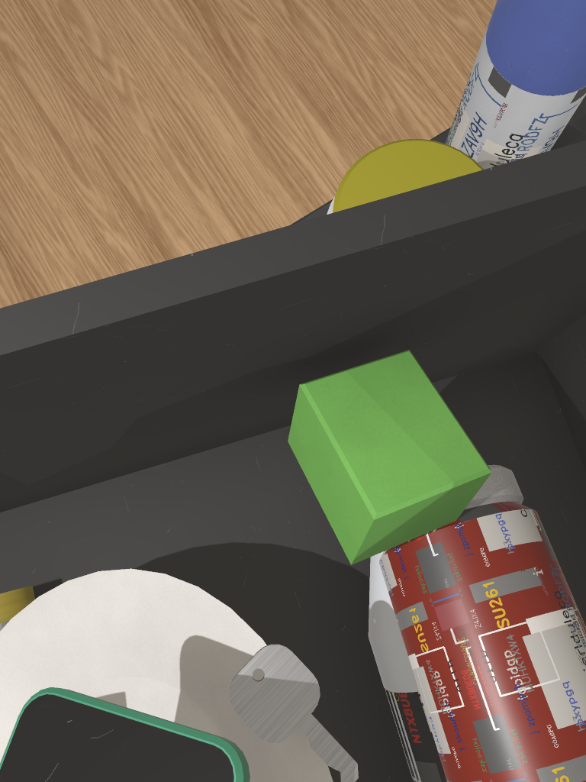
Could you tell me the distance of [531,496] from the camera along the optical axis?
35.7cm

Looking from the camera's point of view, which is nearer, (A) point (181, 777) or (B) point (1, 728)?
(A) point (181, 777)

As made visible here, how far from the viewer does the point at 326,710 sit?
13.25 inches

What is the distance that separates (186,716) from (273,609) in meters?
0.09

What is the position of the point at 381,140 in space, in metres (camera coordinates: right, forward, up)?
(0.173, 1.315, 0.488)

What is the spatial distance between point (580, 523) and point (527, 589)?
141 millimetres

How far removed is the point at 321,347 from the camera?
22.8cm

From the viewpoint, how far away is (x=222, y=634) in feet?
0.82

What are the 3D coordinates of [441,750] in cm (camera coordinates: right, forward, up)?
(5.2, 23.6, -12.5)

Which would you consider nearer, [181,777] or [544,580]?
[181,777]

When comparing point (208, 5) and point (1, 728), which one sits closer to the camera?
point (1, 728)

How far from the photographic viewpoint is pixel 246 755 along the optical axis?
244mm

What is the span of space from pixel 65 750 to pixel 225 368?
0.384ft

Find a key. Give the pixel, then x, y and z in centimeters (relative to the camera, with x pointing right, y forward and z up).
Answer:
[286,706], at (-0.2, 22.0, -10.3)

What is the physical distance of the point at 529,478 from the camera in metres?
0.36

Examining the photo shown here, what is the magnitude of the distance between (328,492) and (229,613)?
0.06 m

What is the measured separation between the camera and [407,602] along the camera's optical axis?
0.811ft

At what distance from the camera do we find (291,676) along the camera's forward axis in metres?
0.22
